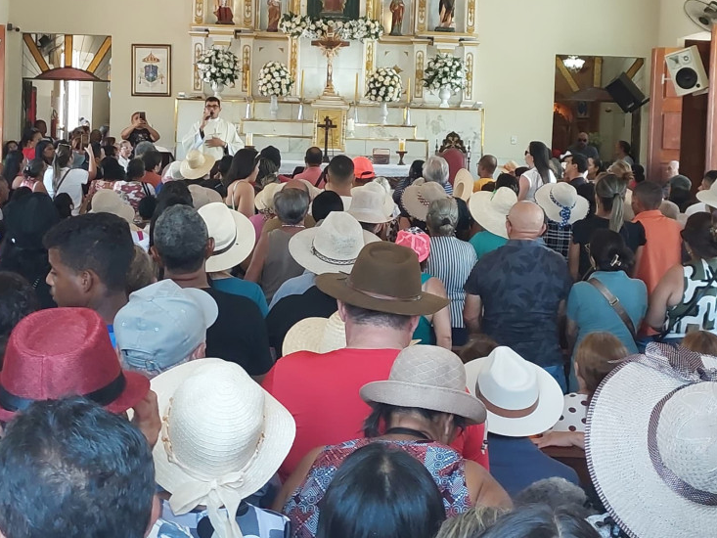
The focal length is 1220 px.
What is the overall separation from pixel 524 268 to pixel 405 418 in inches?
83.1

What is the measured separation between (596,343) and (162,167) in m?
6.78

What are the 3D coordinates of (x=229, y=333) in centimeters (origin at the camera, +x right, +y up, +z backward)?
(-42, -20, -398)

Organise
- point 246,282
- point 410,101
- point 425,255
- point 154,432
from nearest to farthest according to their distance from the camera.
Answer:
point 154,432 < point 246,282 < point 425,255 < point 410,101

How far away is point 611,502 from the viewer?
207cm

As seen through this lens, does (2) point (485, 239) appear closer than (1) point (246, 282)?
No

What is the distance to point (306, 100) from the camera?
15832 millimetres

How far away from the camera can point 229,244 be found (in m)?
5.03

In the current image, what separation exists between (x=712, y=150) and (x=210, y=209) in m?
8.38

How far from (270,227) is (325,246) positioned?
1.17 m

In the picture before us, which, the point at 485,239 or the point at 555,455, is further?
the point at 485,239

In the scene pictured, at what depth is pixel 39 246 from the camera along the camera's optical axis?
537 cm

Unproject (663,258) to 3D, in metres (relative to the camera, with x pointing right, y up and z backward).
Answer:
(1.45, 0.05, -5.83)

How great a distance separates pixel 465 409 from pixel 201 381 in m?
0.57

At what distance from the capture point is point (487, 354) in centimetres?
405

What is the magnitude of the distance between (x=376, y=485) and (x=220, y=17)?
47.8 feet

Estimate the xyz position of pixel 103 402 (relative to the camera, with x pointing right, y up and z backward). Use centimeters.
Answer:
(-50, -26, -244)

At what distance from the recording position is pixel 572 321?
4687mm

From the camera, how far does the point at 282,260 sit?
5448mm

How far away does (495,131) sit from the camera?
652 inches

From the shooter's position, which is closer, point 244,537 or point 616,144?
point 244,537

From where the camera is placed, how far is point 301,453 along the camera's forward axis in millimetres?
2973

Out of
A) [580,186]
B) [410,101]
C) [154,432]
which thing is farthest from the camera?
[410,101]
